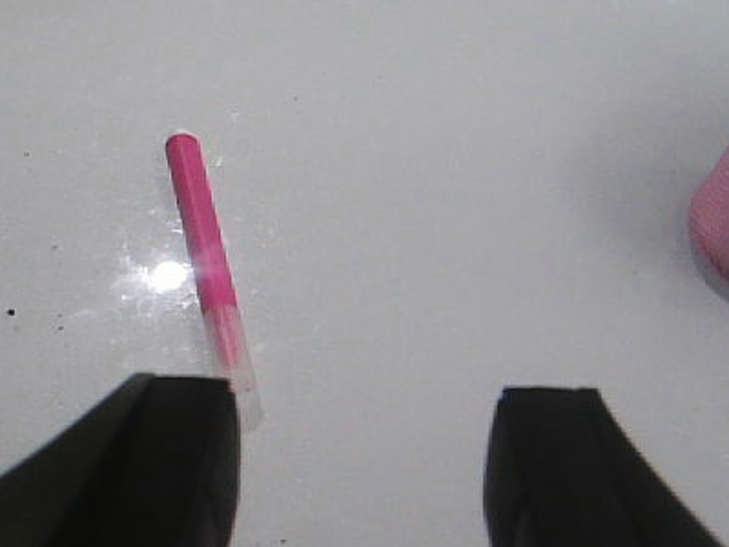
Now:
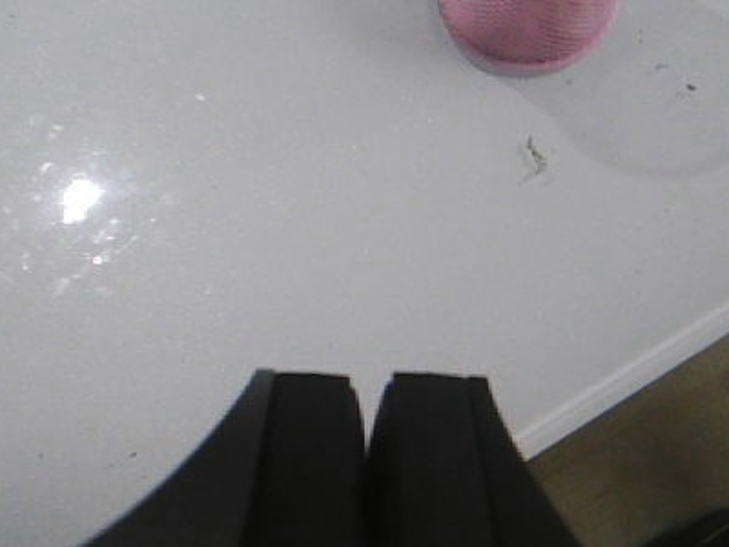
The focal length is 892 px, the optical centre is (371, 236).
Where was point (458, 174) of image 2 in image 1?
[670, 382]
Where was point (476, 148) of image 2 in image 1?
[694, 364]
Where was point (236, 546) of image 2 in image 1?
on the gripper
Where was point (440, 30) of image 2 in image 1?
[682, 240]
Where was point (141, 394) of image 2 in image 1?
[301, 486]
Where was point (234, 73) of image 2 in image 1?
[474, 214]
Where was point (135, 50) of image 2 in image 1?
[389, 164]
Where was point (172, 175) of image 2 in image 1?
[390, 287]
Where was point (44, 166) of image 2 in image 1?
[276, 238]
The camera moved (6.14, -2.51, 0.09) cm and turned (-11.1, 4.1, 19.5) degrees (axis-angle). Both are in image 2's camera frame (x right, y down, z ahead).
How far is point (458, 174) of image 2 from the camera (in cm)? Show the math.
Match in image 1: (670, 382)
Lens distortion: small
Corrected for the turn = (670, 382) rotated by (11.1, -4.1, -19.5) degrees = (603, 115)
Disparity in x = 603 - 458 = 145 px
Pixels from centre = 603 - 371 = 232 px
Depth = (focal length · move right - pixels from centre · move ahead) / disparity = (892 · 6.14 - 232 · 0.09) / 145 = (5476.88 - 20.88) / 145 = 5456 / 145 = 37.6 cm
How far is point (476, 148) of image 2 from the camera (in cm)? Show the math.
Match in image 1: (694, 364)
Lens distortion: small
Corrected for the turn = (694, 364) rotated by (11.1, -4.1, -19.5) degrees = (620, 91)
Disparity in x = 620 - 476 = 144 px
Pixels from centre = 620 - 371 = 249 px
Depth = (focal length · move right - pixels from centre · move ahead) / disparity = (892 · 6.14 - 249 · 0.09) / 144 = (5476.88 - 22.41) / 144 = 5454.47 / 144 = 37.9 cm
